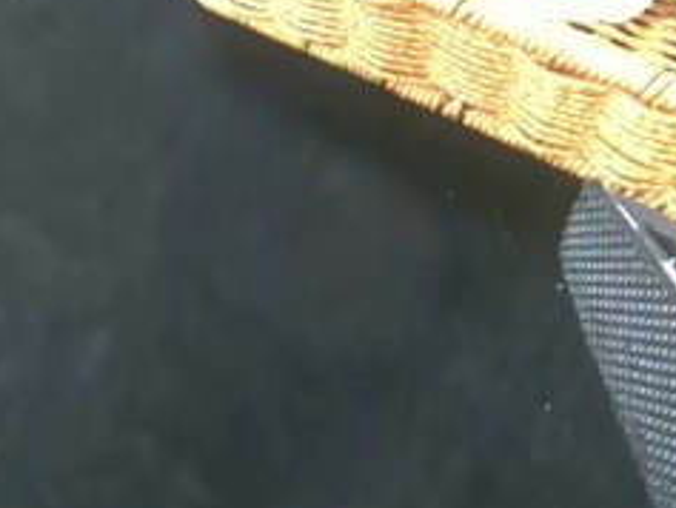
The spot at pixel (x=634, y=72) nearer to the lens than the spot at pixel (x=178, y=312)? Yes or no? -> Yes.
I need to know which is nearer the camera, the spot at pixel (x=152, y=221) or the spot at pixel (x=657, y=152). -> The spot at pixel (x=657, y=152).
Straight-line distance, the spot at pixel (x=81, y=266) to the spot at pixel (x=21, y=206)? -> 37 millimetres.
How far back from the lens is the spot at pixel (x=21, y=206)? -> 339 millimetres.
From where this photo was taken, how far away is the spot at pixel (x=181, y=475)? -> 295 millimetres.
